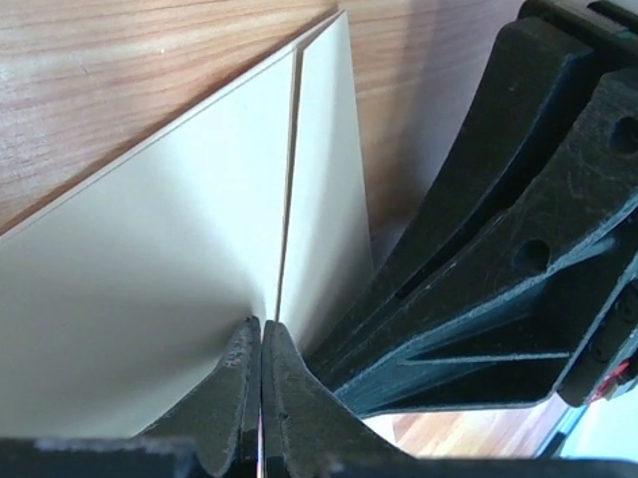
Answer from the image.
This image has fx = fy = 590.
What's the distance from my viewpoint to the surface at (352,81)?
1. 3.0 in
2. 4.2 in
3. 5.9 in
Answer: 3.
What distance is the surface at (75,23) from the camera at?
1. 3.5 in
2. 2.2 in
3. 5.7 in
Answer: 1.
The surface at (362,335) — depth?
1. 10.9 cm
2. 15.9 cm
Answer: 2.
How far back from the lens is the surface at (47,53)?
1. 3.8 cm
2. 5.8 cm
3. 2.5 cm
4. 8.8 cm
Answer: 4.
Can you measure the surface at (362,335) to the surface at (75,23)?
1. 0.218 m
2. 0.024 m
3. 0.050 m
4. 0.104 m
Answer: 4.
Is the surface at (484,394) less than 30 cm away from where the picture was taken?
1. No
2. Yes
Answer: 2.
